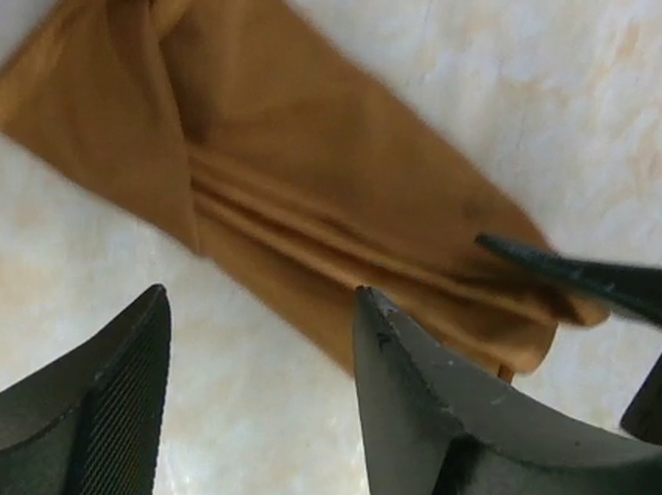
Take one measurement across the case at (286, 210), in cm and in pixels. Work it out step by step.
Real span: about 9.1 cm
Edges: (233, 279), (385, 87)
Span in the image = sqrt((385 - 233)^2 + (279 - 87)^2) = 245 px
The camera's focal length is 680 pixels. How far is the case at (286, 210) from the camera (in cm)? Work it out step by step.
Distance = focal length * real span / span in the image = 680 * 9.1 / 245 = 25.3 cm
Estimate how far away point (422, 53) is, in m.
0.27
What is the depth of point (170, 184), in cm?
21.3
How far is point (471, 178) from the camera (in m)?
0.29
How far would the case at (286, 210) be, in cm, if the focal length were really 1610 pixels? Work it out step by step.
Distance = focal length * real span / span in the image = 1610 * 9.1 / 245 = 59.8 cm
